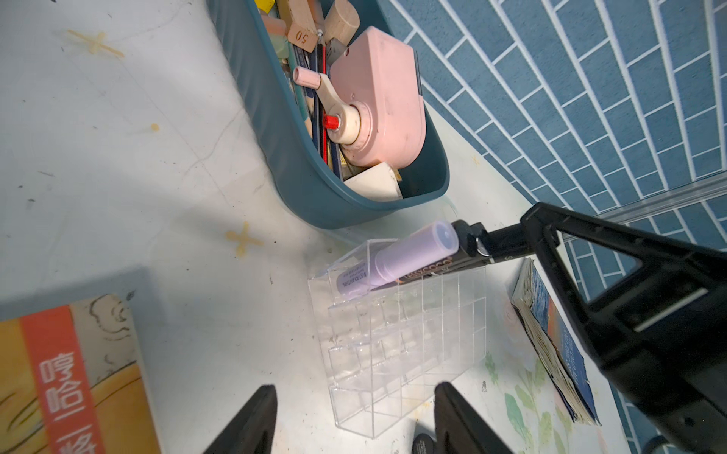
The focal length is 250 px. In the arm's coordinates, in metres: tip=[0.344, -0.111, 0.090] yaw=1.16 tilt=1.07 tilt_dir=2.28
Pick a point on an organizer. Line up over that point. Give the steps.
Organizer: at (402, 338)
Where the gripper would land: (273, 382)
Error right in the image ~ 0.110 m
Error up in the image ~ 0.030 m
Image right, in the arm's axes = (cos(yaw), sin(yaw)) = (cos(1.16), sin(1.16)) = (0.399, 0.917)
Image up, in the arm's axes = (-sin(yaw), cos(yaw)) = (-0.917, 0.399)
Move = error right * image right + error up * image up = 0.110 * (0.399, 0.917) + 0.030 * (-0.917, 0.399) = (0.016, 0.113) m
Target = tip + move = (0.344, -0.111) + (0.016, 0.113) = (0.360, 0.002) m
Distance to move = sqrt(0.016**2 + 0.113**2) = 0.114 m
Lined up before moving (within 0.02 m)? 0.114 >= 0.02, so no
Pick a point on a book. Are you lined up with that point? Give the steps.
Book: at (556, 349)
Where the gripper would land: (273, 382)
Error right in the image ~ 0.402 m
Error up in the image ~ 0.032 m
Image right, in the arm's axes = (cos(yaw), sin(yaw)) = (cos(1.16), sin(1.16)) = (0.399, 0.917)
Image up, in the arm's axes = (-sin(yaw), cos(yaw)) = (-0.917, 0.399)
Move = error right * image right + error up * image up = 0.402 * (0.399, 0.917) + 0.032 * (-0.917, 0.399) = (0.131, 0.381) m
Target = tip + move = (0.344, -0.111) + (0.131, 0.381) = (0.475, 0.270) m
Distance to move = sqrt(0.131**2 + 0.381**2) = 0.403 m
Lined up (within 0.02 m)? 0.403 >= 0.02, so no
